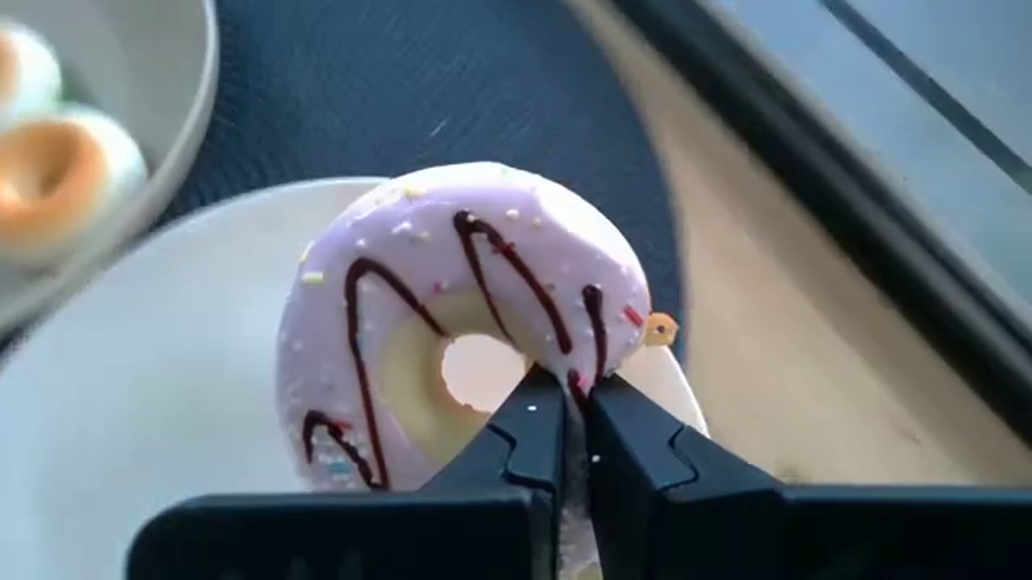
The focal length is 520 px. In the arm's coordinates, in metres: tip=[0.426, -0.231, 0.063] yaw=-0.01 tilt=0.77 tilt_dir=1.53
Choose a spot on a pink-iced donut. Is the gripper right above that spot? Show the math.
Pink-iced donut: pixel (460, 323)
Spot straight below the gripper: (576, 379)
Error right in the image ≈ -0.023 m
Error up in the image ≈ 0.007 m
Image right, in the arm's axes = (cos(yaw), sin(yaw)) = (cos(-0.01), sin(-0.01)) = (1.000, -0.010)
Image up, in the arm's axes = (-sin(yaw), cos(yaw)) = (0.010, 1.000)
Move = error right · image right + error up · image up = -0.023 · (1.000, -0.010) + 0.007 · (0.010, 1.000) = (-0.023, 0.007) m
Target = tip + move = (0.426, -0.231) + (-0.023, 0.007) = (0.403, -0.224) m
Distance to move = √((-0.023)² + 0.007²) = 0.024 m
Lined up (within 0.02 m)? 0.024 ≥ 0.02, so no
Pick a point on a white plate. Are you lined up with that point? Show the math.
White plate: pixel (145, 401)
Spot straight below the gripper: (576, 379)
Error right in the image ≈ -0.123 m
Error up in the image ≈ 0.004 m
Image right, in the arm's axes = (cos(yaw), sin(yaw)) = (cos(-0.01), sin(-0.01)) = (1.000, -0.010)
Image up, in the arm's axes = (-sin(yaw), cos(yaw)) = (0.010, 1.000)
Move = error right · image right + error up · image up = -0.123 · (1.000, -0.010) + 0.004 · (0.010, 1.000) = (-0.123, 0.005) m
Target = tip + move = (0.426, -0.231) + (-0.123, 0.005) = (0.303, -0.226) m
Distance to move = √((-0.123)² + 0.005²) = 0.123 m
Lined up (within 0.02 m)? 0.123 ≥ 0.02, so no
